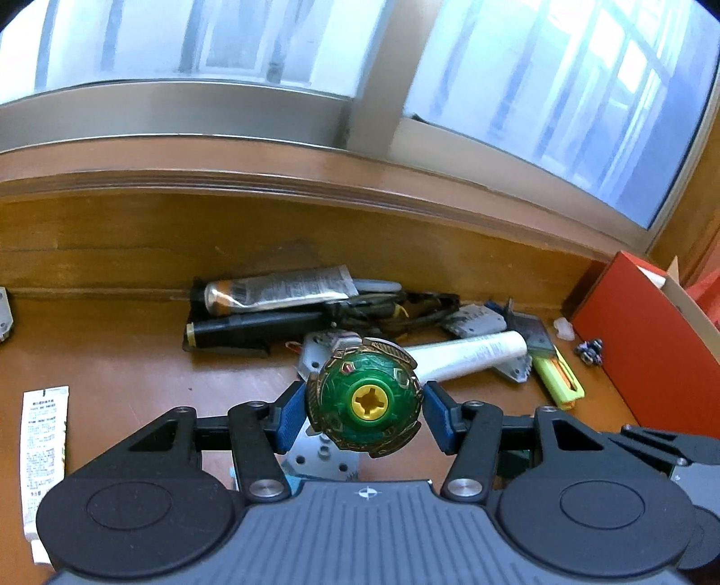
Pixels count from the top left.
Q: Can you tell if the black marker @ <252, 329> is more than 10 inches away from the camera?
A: No
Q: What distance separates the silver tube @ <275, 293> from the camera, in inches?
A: 8.8
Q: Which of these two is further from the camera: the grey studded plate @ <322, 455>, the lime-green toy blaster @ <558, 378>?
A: lime-green toy blaster
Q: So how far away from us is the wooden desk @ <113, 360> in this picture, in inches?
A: 6.8
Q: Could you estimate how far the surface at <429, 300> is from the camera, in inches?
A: 10.8
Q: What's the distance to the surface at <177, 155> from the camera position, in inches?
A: 8.0
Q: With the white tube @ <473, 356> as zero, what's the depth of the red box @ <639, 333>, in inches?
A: 1.6
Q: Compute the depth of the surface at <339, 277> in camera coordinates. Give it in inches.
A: 9.6
